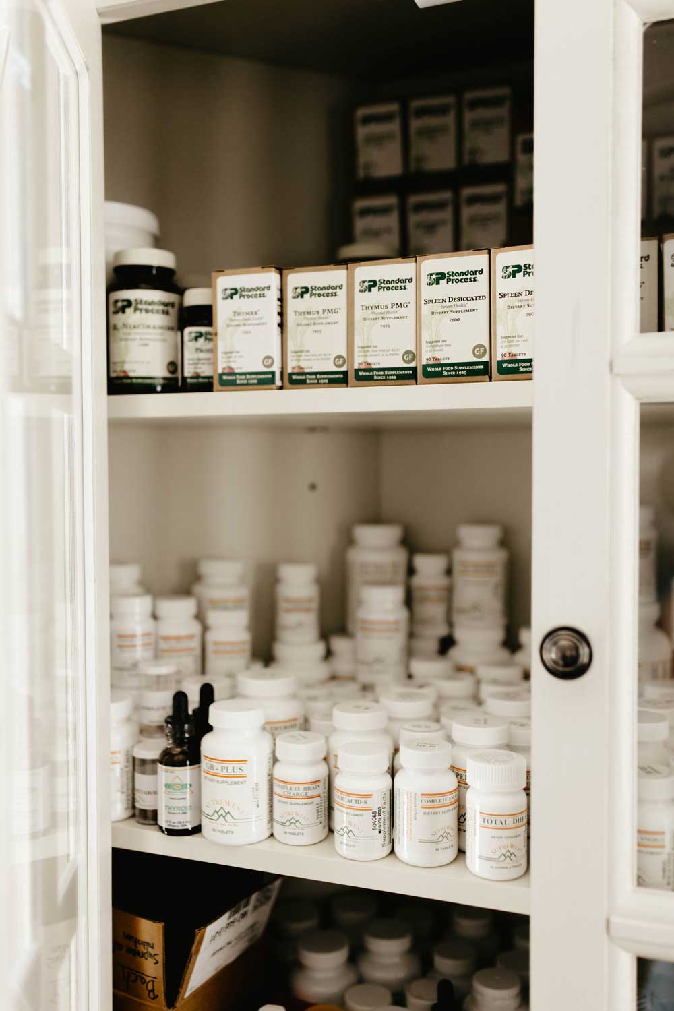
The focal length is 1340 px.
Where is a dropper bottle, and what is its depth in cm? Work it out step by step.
Position in the image: (179, 774)
Opposite edges: (178, 834), (180, 691)
Span in pixels = √((180 - 178)² + (834 - 691)²) = 143 px
Actual span ≈ 11.1 cm
Depth = focal length · actual span / span in pixels = 1340 · 11.1 / 143 = 104.0 cm
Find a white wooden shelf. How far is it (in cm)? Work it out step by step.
Position in the image: (333, 867)
Opposite edges: (112, 834), (528, 898)
Span in pixels = √((528 - 112)² + (898 - 834)²) = 421 px
Actual span ≈ 30.8 cm
Depth = focal length · actual span / span in pixels = 1340 · 30.8 / 421 = 98.0 cm
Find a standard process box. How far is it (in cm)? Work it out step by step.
Position in the image: (453, 317)
Opposite edges: (451, 381), (453, 253)
Span in pixels = √((453 - 451)² + (381 - 253)²) = 128 px
Actual span ≈ 9.5 cm
Depth = focal length · actual span / span in pixels = 1340 · 9.5 / 128 = 99.5 cm
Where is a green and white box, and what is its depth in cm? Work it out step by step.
Position in the image: (512, 313)
Opposite edges: (511, 378), (512, 246)
Span in pixels = √((512 - 511)² + (378 - 246)²) = 132 px
Actual span ≈ 9.6 cm
Depth = focal length · actual span / span in pixels = 1340 · 9.6 / 132 = 97.5 cm
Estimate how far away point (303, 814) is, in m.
1.009
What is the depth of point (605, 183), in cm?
88.3
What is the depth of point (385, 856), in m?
0.990
